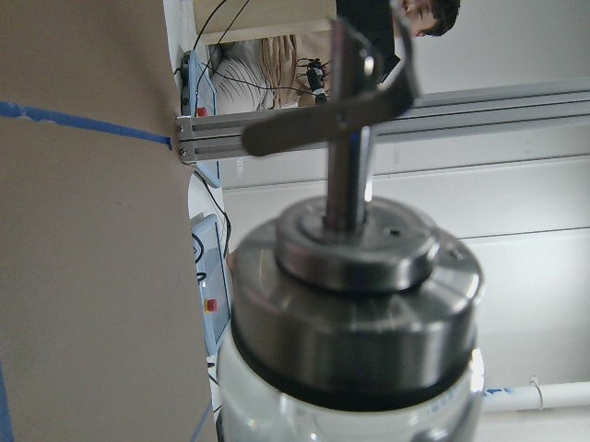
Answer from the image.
Checking the point at x=228, y=17 against the point at x=53, y=51, the one with less depth is the point at x=53, y=51.
From the viewpoint, the point at x=127, y=17 is farther than the point at x=26, y=154 by approximately 189 mm.
The point at x=371, y=325 appears at a camera distance of 156 mm.
The point at x=13, y=331 appears at a camera distance of 265 mm.
The camera's distance to the point at x=195, y=350 comes out to 617 mm.
